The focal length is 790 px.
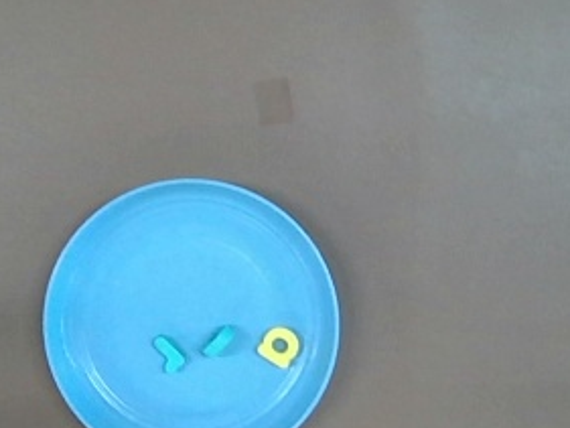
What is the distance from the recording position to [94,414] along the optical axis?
522 mm

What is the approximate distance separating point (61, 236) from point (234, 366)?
0.492 feet

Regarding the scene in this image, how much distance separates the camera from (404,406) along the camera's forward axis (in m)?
0.55

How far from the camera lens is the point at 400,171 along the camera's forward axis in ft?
1.79

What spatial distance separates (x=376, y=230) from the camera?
0.55m

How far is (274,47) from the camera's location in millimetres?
539

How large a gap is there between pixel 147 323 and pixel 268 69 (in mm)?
192

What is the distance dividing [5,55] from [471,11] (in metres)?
0.32

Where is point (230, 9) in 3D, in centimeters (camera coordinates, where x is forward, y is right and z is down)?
(53.6, -3.8, -13.7)

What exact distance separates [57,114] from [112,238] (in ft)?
0.31

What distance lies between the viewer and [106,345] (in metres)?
0.53

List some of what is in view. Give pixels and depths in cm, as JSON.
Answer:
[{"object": "blue plate", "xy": [151, 260], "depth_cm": 53.4}]

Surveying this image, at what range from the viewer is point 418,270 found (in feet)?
1.81

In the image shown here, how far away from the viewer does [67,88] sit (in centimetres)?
53.1

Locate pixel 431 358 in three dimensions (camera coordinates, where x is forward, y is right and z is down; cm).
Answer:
(55.3, 10.0, 10.0)
